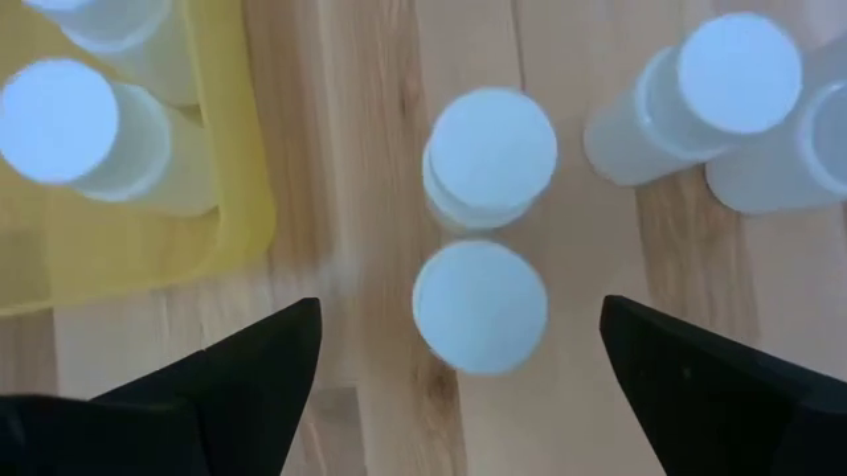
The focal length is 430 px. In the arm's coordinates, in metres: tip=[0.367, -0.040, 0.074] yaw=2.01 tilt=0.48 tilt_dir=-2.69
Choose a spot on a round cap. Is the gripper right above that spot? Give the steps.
Round cap: pixel (481, 295)
Going straight down, the gripper lands at: (464, 316)
Offset right in the image ≈ 0.005 m
Offset up in the image ≈ 0.005 m
Image right, in the arm's axes = (cos(yaw), sin(yaw)) = (cos(2.01), sin(2.01)) = (-0.425, 0.905)
Image up, in the arm's axes = (-sin(yaw), cos(yaw)) = (-0.905, -0.425)
Move = offset right * image right + offset up * image up = 0.005 * (-0.425, 0.905) + 0.005 * (-0.905, -0.425) = (-0.007, 0.002) m
Goal = tip + move = (0.367, -0.040) + (-0.007, 0.002) = (0.360, -0.038) m
Length of the move = sqrt((-0.007)^2 + 0.002^2) = 0.007 m
Lined up (within 0.02 m)? 0.007 < 0.02, so yes
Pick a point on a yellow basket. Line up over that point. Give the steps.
Yellow basket: pixel (86, 250)
Going straight down, the gripper lands at: (464, 316)
Offset right in the image ≈ -0.162 m
Offset up in the image ≈ 0.026 m
Image right, in the arm's axes = (cos(yaw), sin(yaw)) = (cos(2.01), sin(2.01)) = (-0.425, 0.905)
Image up, in the arm's axes = (-sin(yaw), cos(yaw)) = (-0.905, -0.425)
Move = offset right * image right + offset up * image up = -0.162 * (-0.425, 0.905) + 0.026 * (-0.905, -0.425) = (0.045, -0.158) m
Goal = tip + move = (0.367, -0.040) + (0.045, -0.158) = (0.412, -0.198) m
Length of the move = sqrt(0.045^2 + (-0.158)^2) = 0.164 m
Lined up before the move (within 0.02 m)? 0.164 >= 0.02, so no
